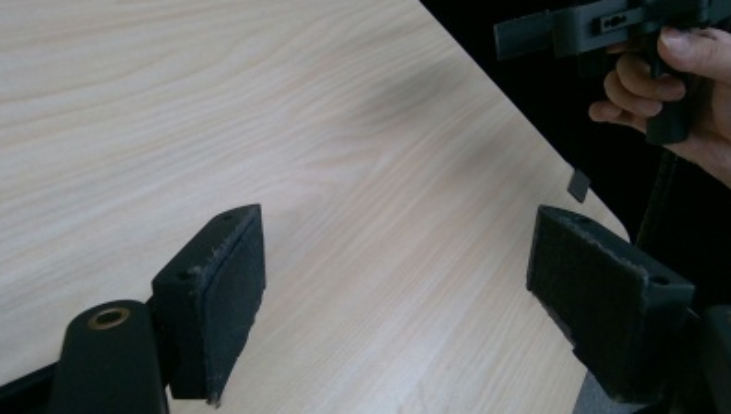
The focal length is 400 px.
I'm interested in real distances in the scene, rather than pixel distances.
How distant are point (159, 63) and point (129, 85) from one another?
0.089 ft

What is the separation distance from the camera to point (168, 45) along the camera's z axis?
10.66 inches

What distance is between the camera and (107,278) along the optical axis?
19.1 centimetres

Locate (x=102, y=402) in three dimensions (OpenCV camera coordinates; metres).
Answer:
(-0.031, 0.023, 0.047)

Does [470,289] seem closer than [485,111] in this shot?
Yes

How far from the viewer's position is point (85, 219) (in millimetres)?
199

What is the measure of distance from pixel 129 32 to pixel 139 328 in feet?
0.887

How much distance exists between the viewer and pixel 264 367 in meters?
0.206

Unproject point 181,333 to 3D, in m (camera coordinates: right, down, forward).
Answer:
(-0.030, 0.021, 0.065)

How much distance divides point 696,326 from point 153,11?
333mm

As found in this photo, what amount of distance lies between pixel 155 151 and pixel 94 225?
0.179ft

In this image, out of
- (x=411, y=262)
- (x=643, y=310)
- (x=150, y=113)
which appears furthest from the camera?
(x=411, y=262)

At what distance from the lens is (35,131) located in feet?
0.680

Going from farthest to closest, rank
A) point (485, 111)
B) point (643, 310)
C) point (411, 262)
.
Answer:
point (485, 111), point (411, 262), point (643, 310)

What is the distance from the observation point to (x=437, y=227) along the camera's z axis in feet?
1.007

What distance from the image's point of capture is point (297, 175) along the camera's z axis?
270mm

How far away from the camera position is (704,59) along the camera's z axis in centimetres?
22.4

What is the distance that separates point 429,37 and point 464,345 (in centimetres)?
32.0

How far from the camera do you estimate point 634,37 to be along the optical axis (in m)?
0.258

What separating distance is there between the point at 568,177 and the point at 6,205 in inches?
17.95

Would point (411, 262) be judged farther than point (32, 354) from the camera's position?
Yes

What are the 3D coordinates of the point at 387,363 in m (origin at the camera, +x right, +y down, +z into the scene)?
(0.013, 0.093, 0.238)

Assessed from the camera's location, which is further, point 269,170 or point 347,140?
point 347,140
